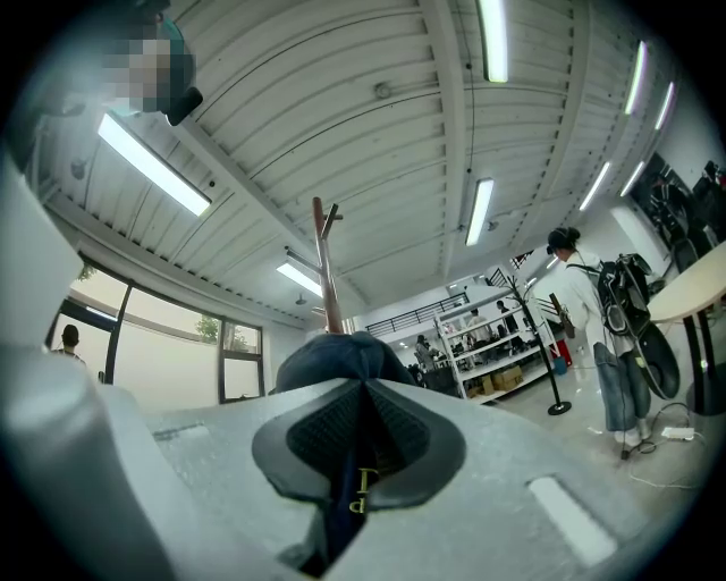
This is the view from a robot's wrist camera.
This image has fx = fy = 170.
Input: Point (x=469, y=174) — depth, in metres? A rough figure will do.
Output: 1.62
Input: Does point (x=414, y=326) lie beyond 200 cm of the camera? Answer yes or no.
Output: Yes
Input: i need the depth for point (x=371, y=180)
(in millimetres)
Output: 1578
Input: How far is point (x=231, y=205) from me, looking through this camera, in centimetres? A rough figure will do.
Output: 137
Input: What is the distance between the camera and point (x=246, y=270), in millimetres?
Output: 2237
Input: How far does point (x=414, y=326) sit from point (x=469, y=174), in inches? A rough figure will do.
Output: 170
